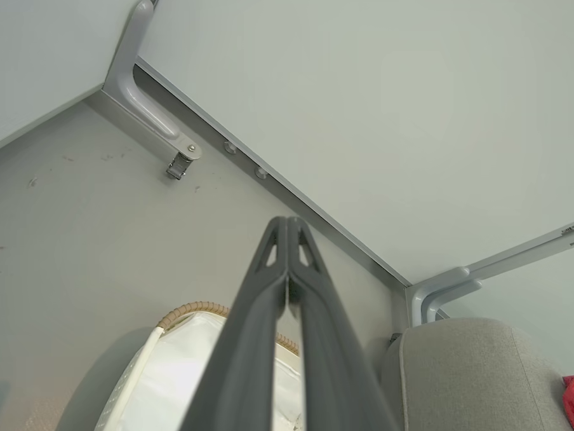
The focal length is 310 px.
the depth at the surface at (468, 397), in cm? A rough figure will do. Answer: about 52 cm
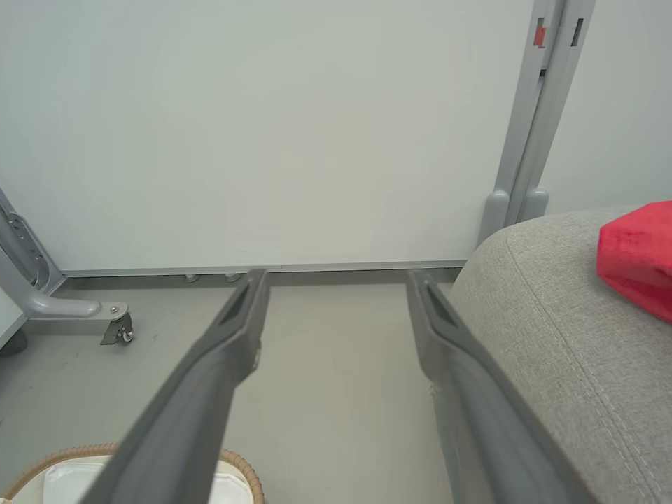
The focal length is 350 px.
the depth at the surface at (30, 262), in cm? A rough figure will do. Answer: about 70 cm
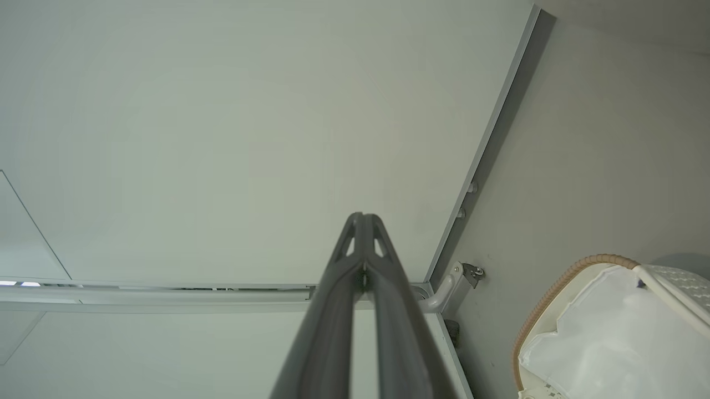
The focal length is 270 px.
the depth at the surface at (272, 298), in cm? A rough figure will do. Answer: about 84 cm
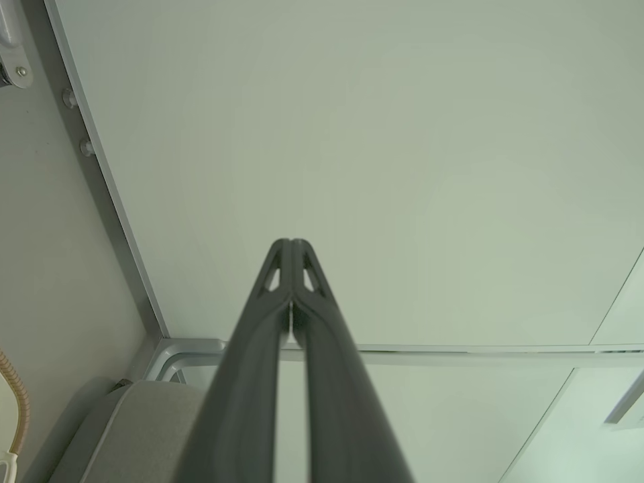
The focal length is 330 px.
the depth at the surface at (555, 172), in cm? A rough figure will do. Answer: about 62 cm
